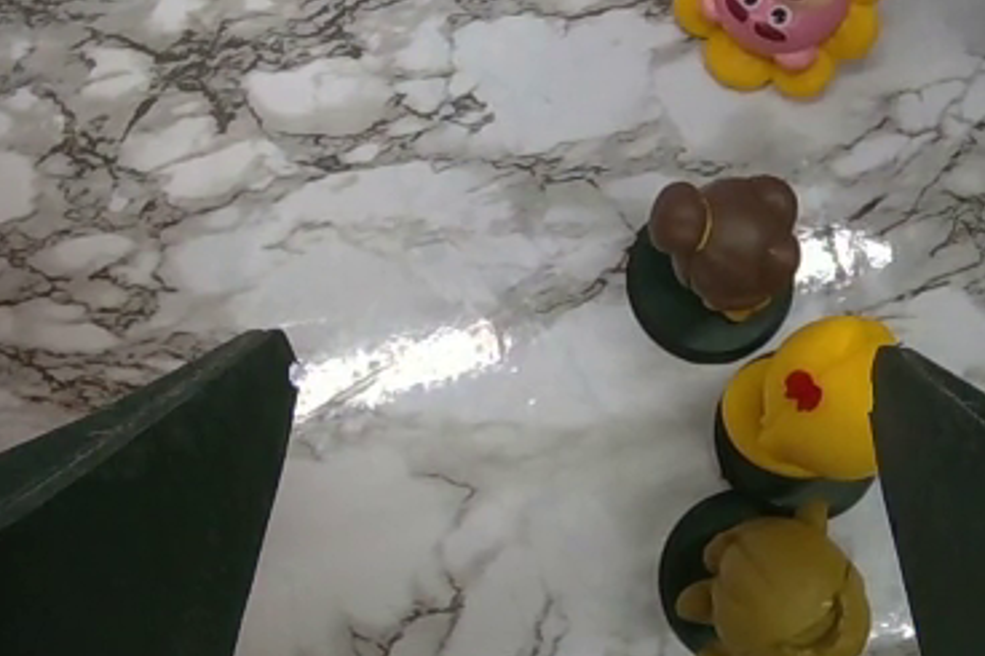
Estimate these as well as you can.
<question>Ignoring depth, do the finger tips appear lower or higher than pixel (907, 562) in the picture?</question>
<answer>higher</answer>
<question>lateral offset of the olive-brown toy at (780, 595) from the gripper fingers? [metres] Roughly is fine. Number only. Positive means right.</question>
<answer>0.04</answer>
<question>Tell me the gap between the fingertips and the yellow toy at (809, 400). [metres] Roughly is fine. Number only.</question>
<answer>0.10</answer>
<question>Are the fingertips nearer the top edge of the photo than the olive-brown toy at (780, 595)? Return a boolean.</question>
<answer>true</answer>
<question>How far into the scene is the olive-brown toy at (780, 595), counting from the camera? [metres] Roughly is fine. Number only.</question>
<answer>0.23</answer>
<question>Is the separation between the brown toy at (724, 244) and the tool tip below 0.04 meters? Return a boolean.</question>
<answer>false</answer>
